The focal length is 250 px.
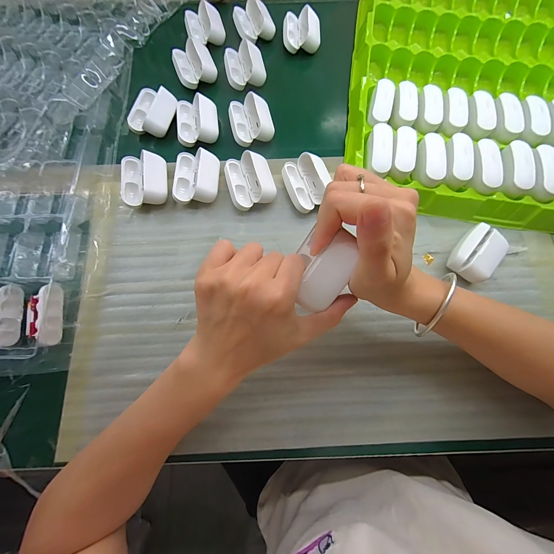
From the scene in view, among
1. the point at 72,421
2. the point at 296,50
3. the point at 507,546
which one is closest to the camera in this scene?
the point at 507,546

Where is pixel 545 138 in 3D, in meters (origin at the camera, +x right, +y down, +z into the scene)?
(0.320, -0.164, 0.295)

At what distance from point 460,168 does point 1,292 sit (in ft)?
1.668

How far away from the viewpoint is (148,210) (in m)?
0.305

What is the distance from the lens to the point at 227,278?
16.1 cm

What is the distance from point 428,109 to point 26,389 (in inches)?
21.46

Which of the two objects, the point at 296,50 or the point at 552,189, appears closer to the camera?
the point at 552,189

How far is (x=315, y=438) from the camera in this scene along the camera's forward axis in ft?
0.804

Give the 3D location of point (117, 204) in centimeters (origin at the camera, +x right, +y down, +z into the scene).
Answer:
(-19.6, -8.9, 30.3)

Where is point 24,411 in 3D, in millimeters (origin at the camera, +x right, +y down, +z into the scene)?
(-259, 137, 254)

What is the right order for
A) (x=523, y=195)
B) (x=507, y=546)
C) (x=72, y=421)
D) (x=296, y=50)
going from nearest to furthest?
(x=507, y=546), (x=72, y=421), (x=523, y=195), (x=296, y=50)

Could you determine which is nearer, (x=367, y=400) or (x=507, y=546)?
(x=507, y=546)

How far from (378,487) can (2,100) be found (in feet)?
1.978

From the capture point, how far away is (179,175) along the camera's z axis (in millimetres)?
297

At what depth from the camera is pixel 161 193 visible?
29.1cm

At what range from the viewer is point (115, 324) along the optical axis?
266 millimetres

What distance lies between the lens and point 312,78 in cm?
37.0

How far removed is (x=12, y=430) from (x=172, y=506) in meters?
0.936

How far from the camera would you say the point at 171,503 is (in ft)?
2.931

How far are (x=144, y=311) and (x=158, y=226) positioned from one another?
104 mm

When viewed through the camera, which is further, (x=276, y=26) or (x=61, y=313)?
(x=276, y=26)

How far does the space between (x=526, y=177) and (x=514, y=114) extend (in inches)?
3.62

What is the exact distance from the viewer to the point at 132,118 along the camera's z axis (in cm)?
32.7
